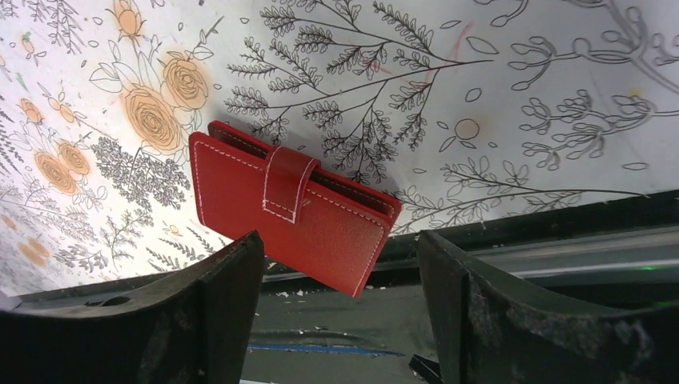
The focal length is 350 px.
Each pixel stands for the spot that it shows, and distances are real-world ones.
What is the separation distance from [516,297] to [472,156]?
0.078m

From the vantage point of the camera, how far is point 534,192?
140mm

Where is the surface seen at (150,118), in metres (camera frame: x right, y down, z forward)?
(-0.111, -0.045, 0.199)

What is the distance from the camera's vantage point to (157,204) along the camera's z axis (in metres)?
0.247

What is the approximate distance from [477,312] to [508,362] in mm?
16

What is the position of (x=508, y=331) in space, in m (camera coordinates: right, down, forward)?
(0.033, 0.027, 0.068)

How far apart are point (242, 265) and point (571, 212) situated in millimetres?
130

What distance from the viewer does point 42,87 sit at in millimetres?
221

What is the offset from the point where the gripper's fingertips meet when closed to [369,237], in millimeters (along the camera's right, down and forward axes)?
(13, 0, 9)

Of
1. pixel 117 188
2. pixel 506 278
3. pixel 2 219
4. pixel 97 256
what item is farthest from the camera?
pixel 2 219

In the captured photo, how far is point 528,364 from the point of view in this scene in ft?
0.201

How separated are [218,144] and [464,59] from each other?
111 millimetres

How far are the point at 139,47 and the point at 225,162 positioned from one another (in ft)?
0.249

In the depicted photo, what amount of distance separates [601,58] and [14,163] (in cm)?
40.8

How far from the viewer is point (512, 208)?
14.8cm

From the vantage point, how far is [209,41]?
0.512 ft

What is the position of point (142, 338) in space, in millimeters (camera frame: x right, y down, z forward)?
(-35, 25, 60)

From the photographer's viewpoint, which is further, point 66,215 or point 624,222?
point 66,215

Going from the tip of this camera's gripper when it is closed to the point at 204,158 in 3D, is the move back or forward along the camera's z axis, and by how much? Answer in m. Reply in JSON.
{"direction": "forward", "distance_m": 0.019}

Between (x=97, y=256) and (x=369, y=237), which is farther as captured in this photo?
(x=97, y=256)

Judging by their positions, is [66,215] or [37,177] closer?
[37,177]

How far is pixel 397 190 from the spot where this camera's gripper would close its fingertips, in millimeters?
37

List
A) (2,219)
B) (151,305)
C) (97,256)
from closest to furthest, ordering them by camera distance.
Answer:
(151,305) < (97,256) < (2,219)

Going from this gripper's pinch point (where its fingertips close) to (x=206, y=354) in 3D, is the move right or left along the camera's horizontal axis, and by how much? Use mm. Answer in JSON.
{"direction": "left", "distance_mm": 34}

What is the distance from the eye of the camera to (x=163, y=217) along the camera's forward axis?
0.254 m

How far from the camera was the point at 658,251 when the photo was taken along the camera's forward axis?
134 millimetres

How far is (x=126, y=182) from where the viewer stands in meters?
0.247
